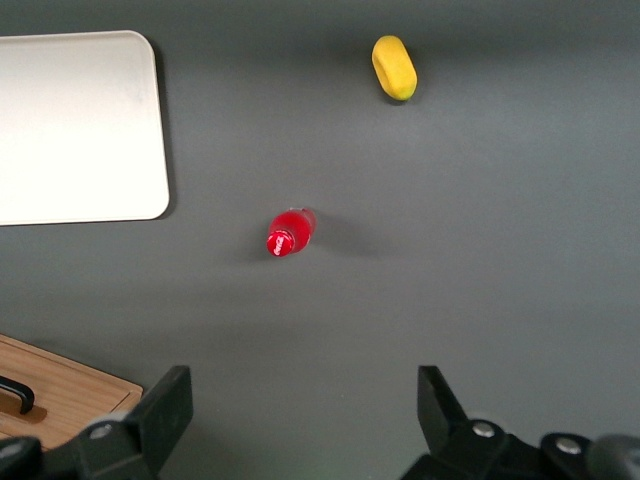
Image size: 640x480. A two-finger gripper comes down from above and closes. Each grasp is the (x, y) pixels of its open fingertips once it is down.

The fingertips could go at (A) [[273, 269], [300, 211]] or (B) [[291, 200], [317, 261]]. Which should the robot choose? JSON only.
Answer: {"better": "A", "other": "slips"}

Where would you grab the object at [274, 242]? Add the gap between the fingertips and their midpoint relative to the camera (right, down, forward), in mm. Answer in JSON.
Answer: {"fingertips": [[270, 209], [300, 269]], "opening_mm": 76, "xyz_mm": [-44, -1, 438]}

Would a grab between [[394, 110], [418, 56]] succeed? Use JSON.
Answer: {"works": true}

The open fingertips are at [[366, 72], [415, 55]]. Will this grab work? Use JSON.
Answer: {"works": true}

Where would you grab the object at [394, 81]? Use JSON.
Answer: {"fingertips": [[371, 80], [413, 59]]}

